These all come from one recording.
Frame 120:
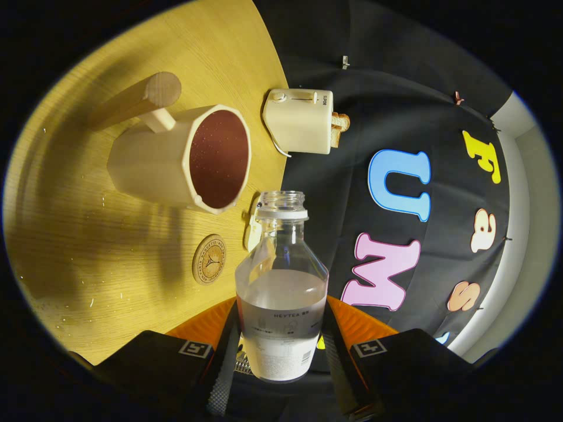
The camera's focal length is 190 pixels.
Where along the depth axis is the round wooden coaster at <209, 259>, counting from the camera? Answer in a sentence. The depth of the round wooden coaster at <209, 259> is 24.4 centimeters.
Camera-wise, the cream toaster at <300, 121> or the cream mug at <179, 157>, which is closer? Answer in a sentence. The nearer to the camera, of the cream toaster at <300, 121> and the cream mug at <179, 157>, is the cream mug.
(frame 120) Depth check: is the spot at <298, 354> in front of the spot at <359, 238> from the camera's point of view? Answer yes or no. yes
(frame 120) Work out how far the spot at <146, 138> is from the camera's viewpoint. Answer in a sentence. The spot at <146, 138> is at a depth of 8.3 centimeters.
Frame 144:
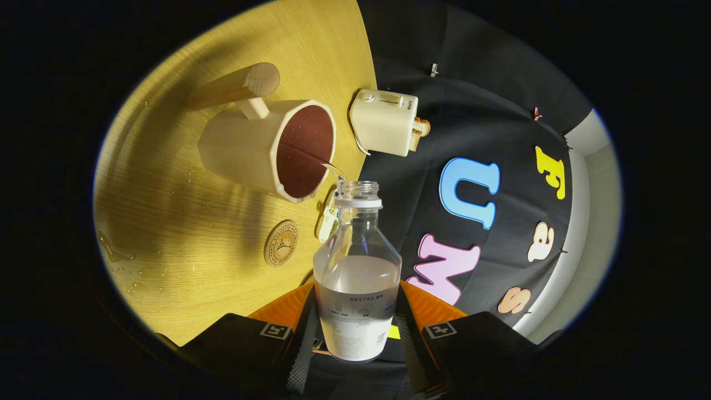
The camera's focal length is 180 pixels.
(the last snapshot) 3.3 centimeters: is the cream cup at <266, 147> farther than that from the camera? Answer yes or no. yes
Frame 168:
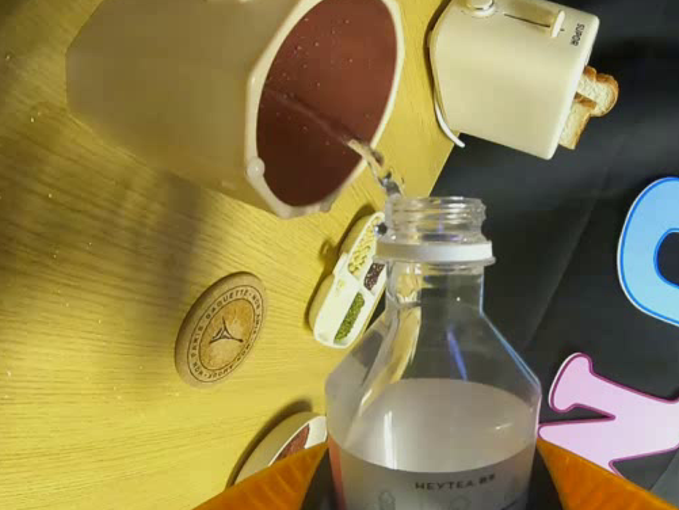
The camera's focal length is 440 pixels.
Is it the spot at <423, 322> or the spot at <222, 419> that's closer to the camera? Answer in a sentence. Comparing the spot at <423, 322> with the spot at <222, 419>, the nearer to the camera is the spot at <423, 322>.
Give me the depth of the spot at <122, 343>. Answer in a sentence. The estimated depth of the spot at <122, 343> from the camera is 19.8 centimeters.
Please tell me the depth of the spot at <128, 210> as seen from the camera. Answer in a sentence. The camera depth at the spot at <128, 210> is 18.1 centimeters.
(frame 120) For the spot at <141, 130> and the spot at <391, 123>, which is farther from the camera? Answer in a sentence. For the spot at <141, 130> versus the spot at <391, 123>, the deeper object is the spot at <391, 123>.
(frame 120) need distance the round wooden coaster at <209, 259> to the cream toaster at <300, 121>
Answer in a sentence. The vector from the round wooden coaster at <209, 259> to the cream toaster at <300, 121> has a length of 36.8 centimeters.
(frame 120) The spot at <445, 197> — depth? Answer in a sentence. The camera's distance to the spot at <445, 197> comes out to 61.4 centimeters.
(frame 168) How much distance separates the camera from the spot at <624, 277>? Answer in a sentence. The spot at <624, 277> is at a depth of 62.2 centimeters.
